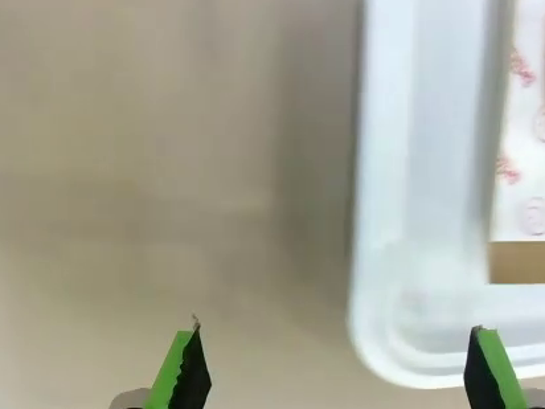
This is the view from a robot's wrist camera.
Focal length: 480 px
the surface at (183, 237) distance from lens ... 9 inches
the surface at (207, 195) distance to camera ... 8 inches
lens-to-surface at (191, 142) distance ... 8 inches
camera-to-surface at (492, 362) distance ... 4 inches
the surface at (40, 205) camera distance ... 9 inches
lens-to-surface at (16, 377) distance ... 10 inches
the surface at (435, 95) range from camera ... 7 inches
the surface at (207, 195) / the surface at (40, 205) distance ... 3 inches
